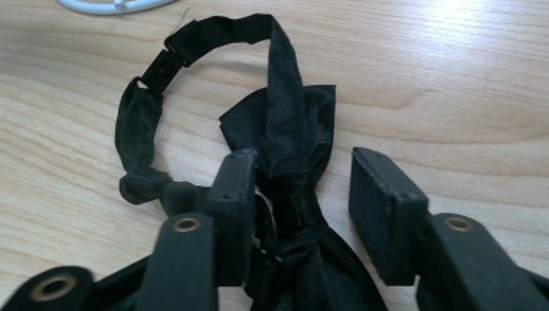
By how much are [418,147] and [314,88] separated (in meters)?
0.05

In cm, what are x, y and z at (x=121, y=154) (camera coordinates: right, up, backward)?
(-5.7, 0.0, -11.7)

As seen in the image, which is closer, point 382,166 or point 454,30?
point 382,166

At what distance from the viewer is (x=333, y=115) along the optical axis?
0.10 metres

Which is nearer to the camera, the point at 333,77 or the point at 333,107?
the point at 333,107

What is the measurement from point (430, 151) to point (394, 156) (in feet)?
0.04

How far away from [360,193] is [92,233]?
0.332ft

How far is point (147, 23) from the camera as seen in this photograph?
173 millimetres

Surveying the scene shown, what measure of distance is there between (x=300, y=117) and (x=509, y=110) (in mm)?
87

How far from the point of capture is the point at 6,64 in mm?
174

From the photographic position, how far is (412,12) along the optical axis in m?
0.15

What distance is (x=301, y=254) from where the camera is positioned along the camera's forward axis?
0.245 ft

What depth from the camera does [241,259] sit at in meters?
0.07

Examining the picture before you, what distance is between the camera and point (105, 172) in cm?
13.2

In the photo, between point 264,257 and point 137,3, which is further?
point 137,3

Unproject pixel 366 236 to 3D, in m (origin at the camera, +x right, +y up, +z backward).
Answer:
(0.024, -0.021, -0.082)

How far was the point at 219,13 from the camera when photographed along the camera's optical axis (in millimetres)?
169
